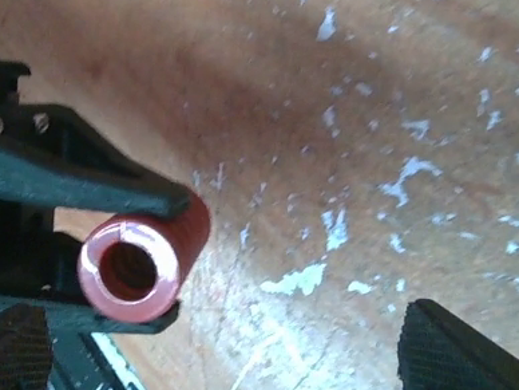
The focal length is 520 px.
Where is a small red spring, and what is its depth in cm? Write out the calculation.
Position in the image: (137, 259)
Endpoints: (81, 283), (202, 248)
Size in the image = √((202 − 81)² + (283 − 248)²) = 126 px
Physical size ≈ 3.6 cm
Depth = focal length × physical size / size in the image = 520 × 3.6 / 126 = 14.9 cm
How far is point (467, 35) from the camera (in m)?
0.25
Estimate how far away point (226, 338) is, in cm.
28.4
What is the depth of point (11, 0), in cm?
45.1
